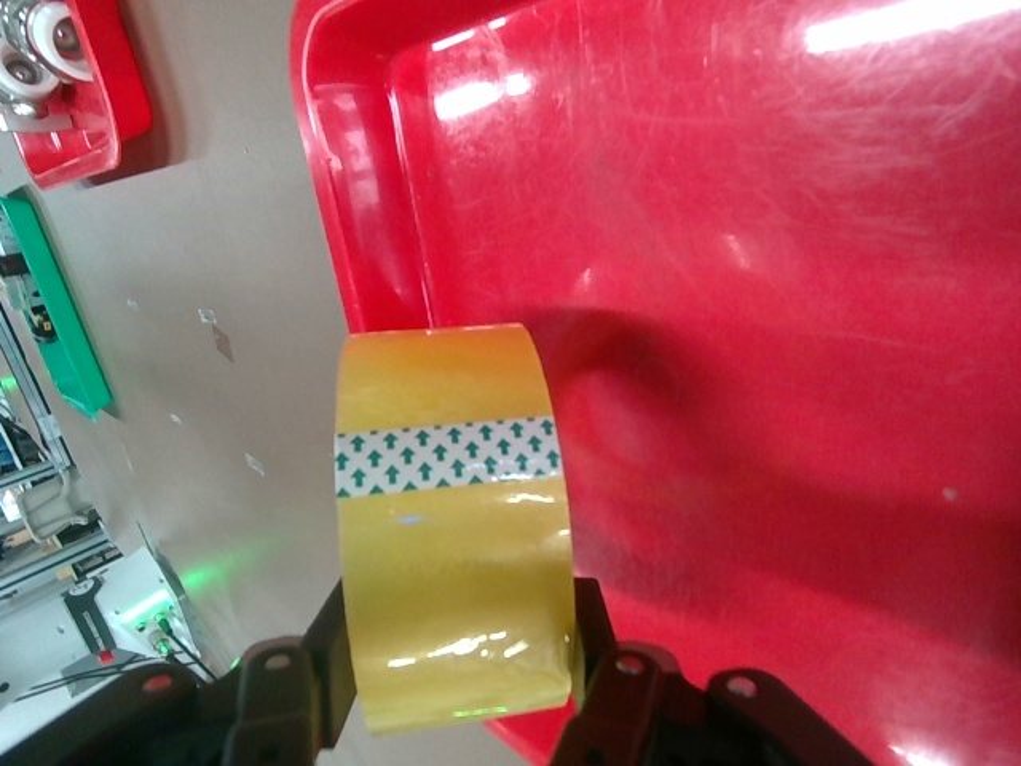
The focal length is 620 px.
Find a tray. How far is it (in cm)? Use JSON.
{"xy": [739, 208], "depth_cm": 15.7}
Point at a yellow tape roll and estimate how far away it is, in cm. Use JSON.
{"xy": [452, 495], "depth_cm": 12.4}
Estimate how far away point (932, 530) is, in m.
0.152
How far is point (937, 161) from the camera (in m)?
0.125
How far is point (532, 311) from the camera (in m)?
0.224
